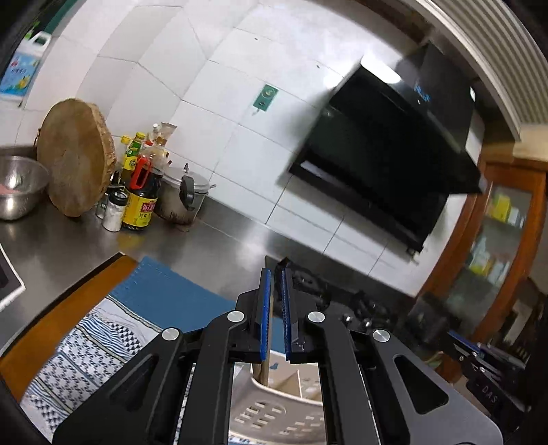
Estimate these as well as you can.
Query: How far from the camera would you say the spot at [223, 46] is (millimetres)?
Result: 767
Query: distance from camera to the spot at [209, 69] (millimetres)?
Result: 798
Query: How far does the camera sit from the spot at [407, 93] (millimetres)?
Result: 564
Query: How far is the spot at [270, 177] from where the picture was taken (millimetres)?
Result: 952
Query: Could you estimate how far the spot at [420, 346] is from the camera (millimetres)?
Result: 746
